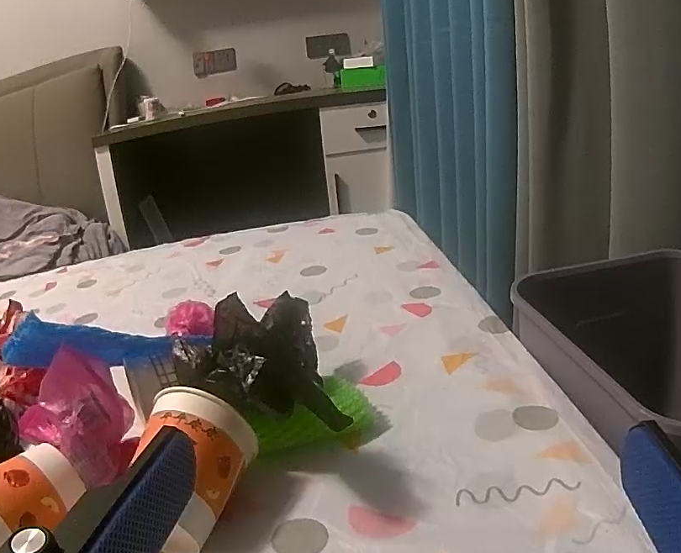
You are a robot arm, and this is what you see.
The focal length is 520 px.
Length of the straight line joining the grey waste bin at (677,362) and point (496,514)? 36 centimetres or so.
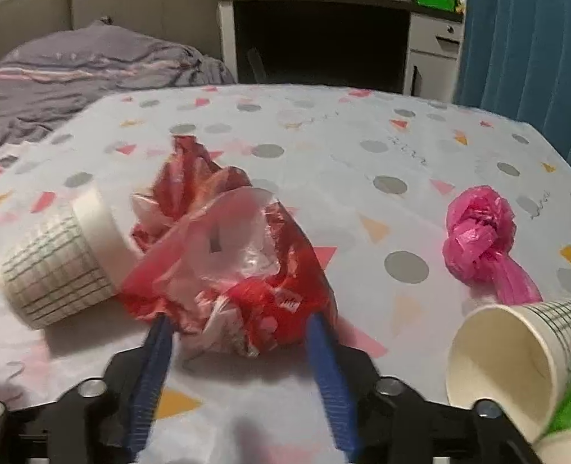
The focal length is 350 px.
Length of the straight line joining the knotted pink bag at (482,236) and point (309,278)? 12 centimetres or so.
